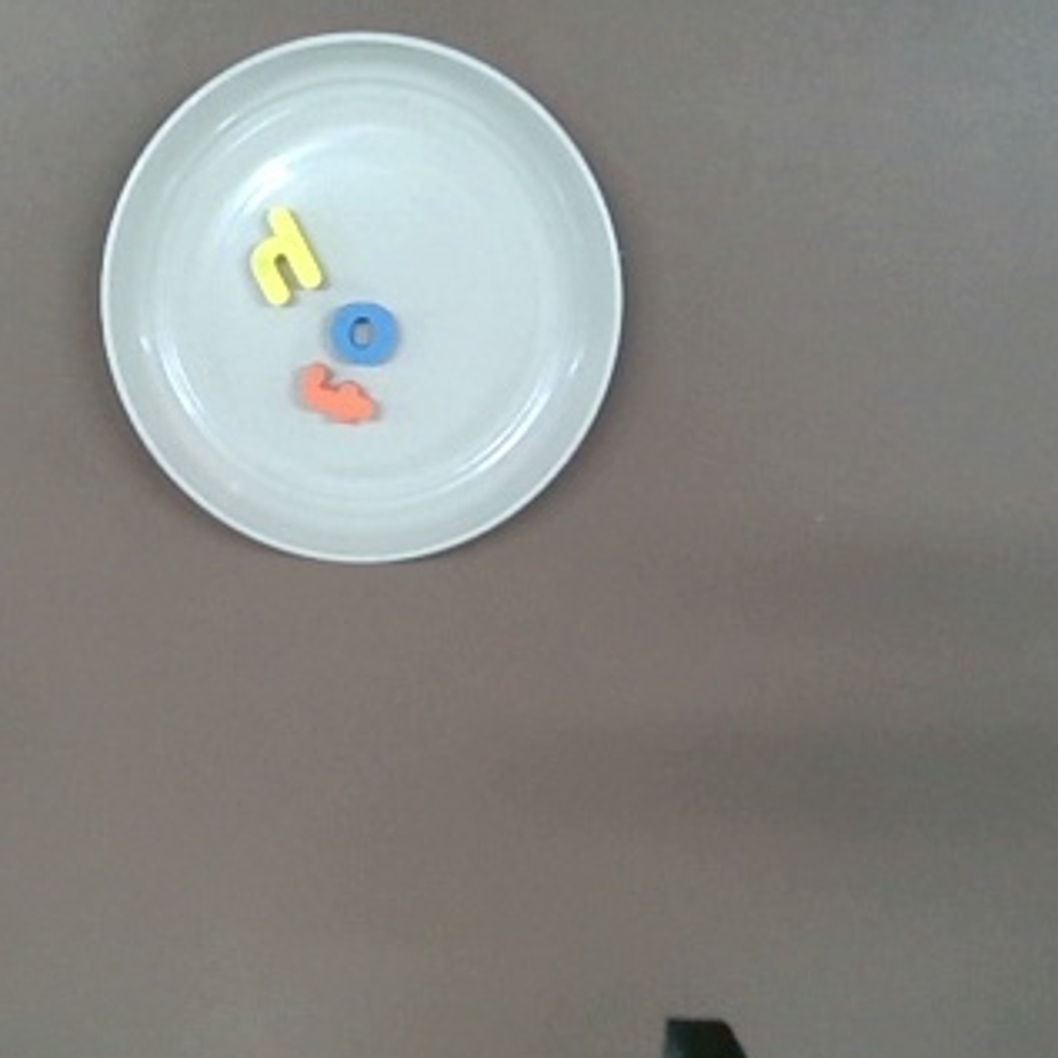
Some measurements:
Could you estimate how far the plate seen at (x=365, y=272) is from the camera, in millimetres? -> It's 507mm away.
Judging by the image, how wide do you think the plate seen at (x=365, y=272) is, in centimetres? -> Roughly 19.6cm.
